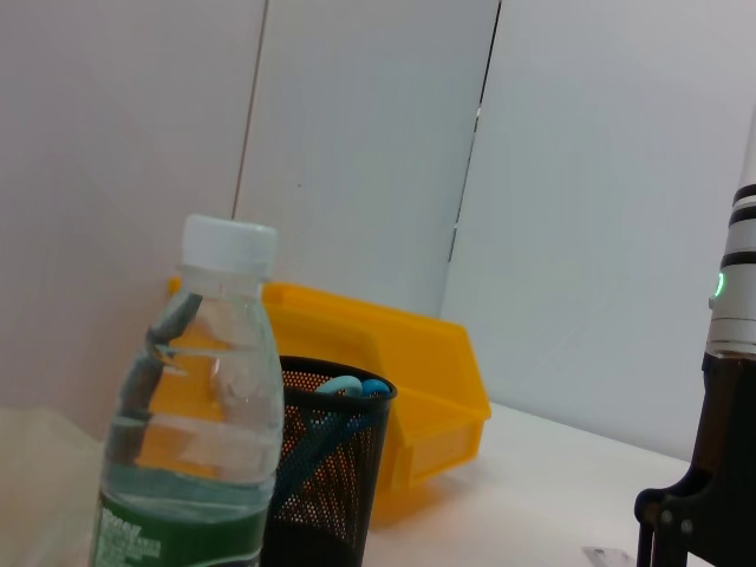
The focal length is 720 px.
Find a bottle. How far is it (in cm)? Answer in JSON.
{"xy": [193, 445], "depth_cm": 23.5}
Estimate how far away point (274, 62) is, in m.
0.583
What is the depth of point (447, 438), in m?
0.489
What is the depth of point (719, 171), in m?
0.766
